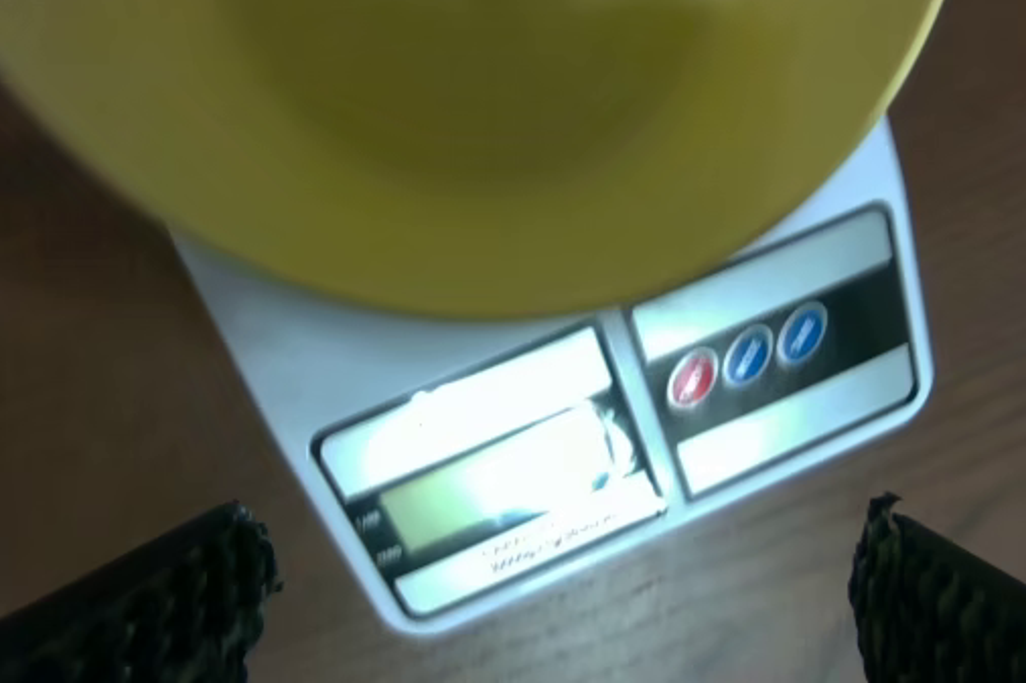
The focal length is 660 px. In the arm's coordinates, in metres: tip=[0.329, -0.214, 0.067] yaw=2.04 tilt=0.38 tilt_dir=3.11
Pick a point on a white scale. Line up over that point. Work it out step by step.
White scale: at (503, 448)
Spot straight below the gripper: (519, 438)
Gap right in the image ≈ -0.004 m
Gap up in the image ≈ -0.003 m
Image right, in the arm's axes = (cos(yaw), sin(yaw)) = (cos(2.04), sin(2.04)) = (-0.452, 0.892)
Image up, in the arm's axes = (-sin(yaw), cos(yaw)) = (-0.892, -0.452)
Move = gap right × image right + gap up × image up = -0.004 × (-0.452, 0.892) + (-0.003) × (-0.892, -0.452) = (0.004, -0.002) m
Target = tip + move = (0.329, -0.214) + (0.004, -0.002) = (0.333, -0.216) m
Length of the move = √(0.004² + (-0.002)²) = 0.004 m
Lined up before the move (within 0.02 m)? 0.004 < 0.02, so yes
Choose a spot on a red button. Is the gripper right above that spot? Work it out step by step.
Red button: at (692, 380)
Spot straight below the gripper: (519, 438)
Gap right in the image ≈ 0.041 m
Gap up in the image ≈ 0.012 m
Image right, in the arm's axes = (cos(yaw), sin(yaw)) = (cos(2.04), sin(2.04)) = (-0.452, 0.892)
Image up, in the arm's axes = (-sin(yaw), cos(yaw)) = (-0.892, -0.452)
Move = gap right × image right + gap up × image up = 0.041 × (-0.452, 0.892) + 0.012 × (-0.892, -0.452) = (-0.029, 0.031) m
Target = tip + move = (0.329, -0.214) + (-0.029, 0.031) = (0.300, -0.183) m
Length of the move = √((-0.029)² + 0.031²) = 0.042 m
Lined up (within 0.02 m)? 0.042 ≥ 0.02, so no
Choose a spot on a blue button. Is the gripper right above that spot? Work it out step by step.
Blue button: at (799, 339)
Spot straight below the gripper: (519, 438)
Gap right in the image ≈ 0.068 m
Gap up in the image ≈ 0.021 m
Image right, in the arm's axes = (cos(yaw), sin(yaw)) = (cos(2.04), sin(2.04)) = (-0.452, 0.892)
Image up, in the arm's axes = (-sin(yaw), cos(yaw)) = (-0.892, -0.452)
Move = gap right × image right + gap up × image up = 0.068 × (-0.452, 0.892) + 0.021 × (-0.892, -0.452) = (-0.049, 0.051) m
Target = tip + move = (0.329, -0.214) + (-0.049, 0.051) = (0.280, -0.163) m
Length of the move = √((-0.049)² + 0.051²) = 0.071 m
Lined up (within 0.02 m)? 0.071 ≥ 0.02, so no
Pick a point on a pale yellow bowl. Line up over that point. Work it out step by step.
Pale yellow bowl: at (479, 134)
Spot straight below the gripper: (519, 438)
Gap right in the image ≈ -0.009 m
Gap up in the image ≈ 0.063 m
Image right, in the arm's axes = (cos(yaw), sin(yaw)) = (cos(2.04), sin(2.04)) = (-0.452, 0.892)
Image up, in the arm's axes = (-sin(yaw), cos(yaw)) = (-0.892, -0.452)
Move = gap right × image right + gap up × image up = -0.009 × (-0.452, 0.892) + 0.063 × (-0.892, -0.452) = (-0.052, -0.037) m
Target = tip + move = (0.329, -0.214) + (-0.052, -0.037) = (0.277, -0.251) m
Length of the move = √((-0.052)² + (-0.037)²) = 0.064 m
Lined up before the move (within 0.02 m)? 0.064 ≥ 0.02, so no
